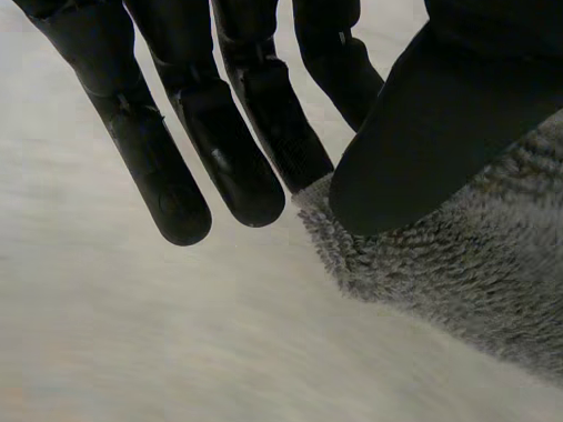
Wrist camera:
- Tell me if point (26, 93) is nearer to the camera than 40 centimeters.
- No.
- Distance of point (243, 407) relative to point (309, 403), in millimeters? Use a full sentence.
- Measured in 3D, the distance from point (309, 403) to point (243, 407) is 74 millimeters.
